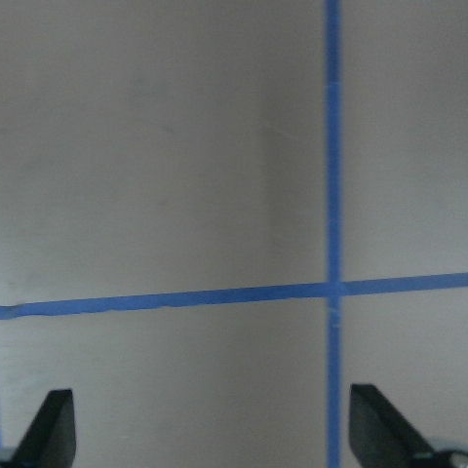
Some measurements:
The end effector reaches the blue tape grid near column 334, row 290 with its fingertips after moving 9.7 centimetres right, 0.2 centimetres up and 15.4 centimetres forward.
